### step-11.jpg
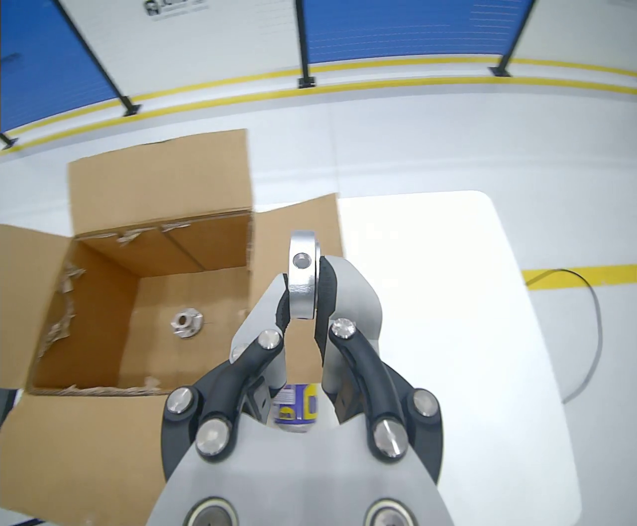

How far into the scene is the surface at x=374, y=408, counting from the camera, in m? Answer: 0.06m
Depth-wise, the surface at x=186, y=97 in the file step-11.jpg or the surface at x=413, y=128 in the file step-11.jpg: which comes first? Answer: the surface at x=413, y=128 in the file step-11.jpg
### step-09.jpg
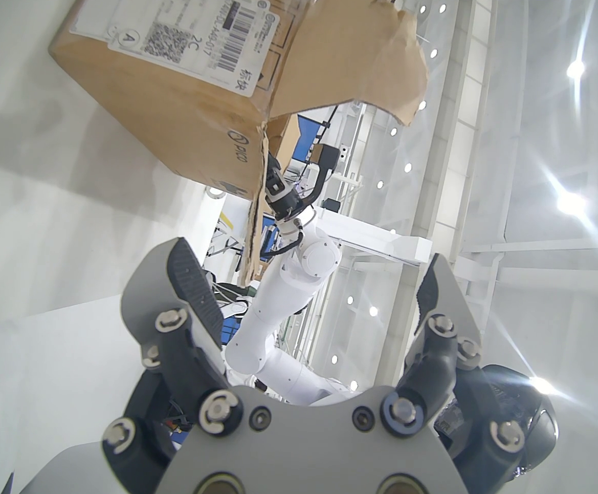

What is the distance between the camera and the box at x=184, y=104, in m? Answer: 0.19m
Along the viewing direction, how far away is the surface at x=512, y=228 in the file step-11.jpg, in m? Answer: 1.13m
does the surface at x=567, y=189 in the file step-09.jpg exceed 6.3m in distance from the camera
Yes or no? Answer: no
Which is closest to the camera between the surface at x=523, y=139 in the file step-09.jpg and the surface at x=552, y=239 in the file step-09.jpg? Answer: the surface at x=552, y=239 in the file step-09.jpg
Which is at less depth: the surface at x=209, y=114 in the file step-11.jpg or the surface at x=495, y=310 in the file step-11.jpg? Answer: the surface at x=495, y=310 in the file step-11.jpg
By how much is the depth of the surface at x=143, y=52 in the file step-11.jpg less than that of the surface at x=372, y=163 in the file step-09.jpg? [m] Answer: 4.89m
